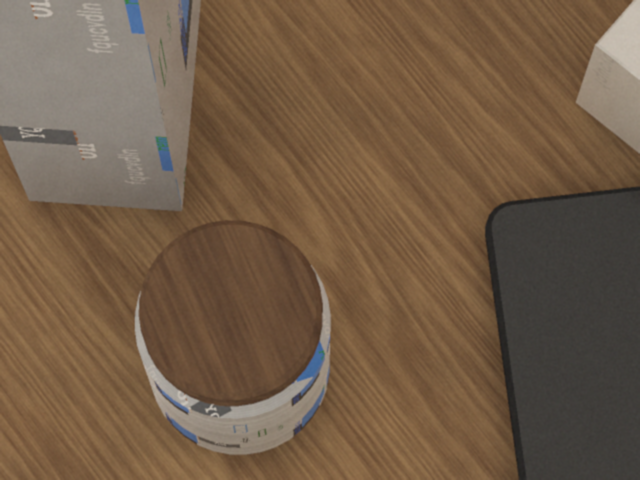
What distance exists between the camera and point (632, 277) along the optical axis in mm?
838

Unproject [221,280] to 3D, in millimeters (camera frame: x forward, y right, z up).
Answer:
(749, -30, -12)

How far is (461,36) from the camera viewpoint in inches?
34.20

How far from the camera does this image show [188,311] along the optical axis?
746 millimetres

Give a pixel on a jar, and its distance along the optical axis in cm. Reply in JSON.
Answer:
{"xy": [234, 336], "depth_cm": 74.4}

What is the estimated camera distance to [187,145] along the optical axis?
85.5cm

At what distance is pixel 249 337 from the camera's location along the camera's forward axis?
74.4cm

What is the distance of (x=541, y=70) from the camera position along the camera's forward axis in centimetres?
86.5

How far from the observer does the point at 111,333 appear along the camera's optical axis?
84.2 centimetres

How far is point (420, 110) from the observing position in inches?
33.93

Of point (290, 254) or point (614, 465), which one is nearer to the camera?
point (290, 254)

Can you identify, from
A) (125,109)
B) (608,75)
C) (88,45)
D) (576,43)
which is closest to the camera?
(88,45)

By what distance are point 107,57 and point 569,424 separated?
8.98 inches

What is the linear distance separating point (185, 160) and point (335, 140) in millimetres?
54

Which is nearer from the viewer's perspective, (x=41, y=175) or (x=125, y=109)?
(x=125, y=109)

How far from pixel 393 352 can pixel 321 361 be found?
3.20 inches

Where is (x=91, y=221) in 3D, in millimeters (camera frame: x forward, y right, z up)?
(852, -80, 6)

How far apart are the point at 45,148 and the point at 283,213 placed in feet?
0.335
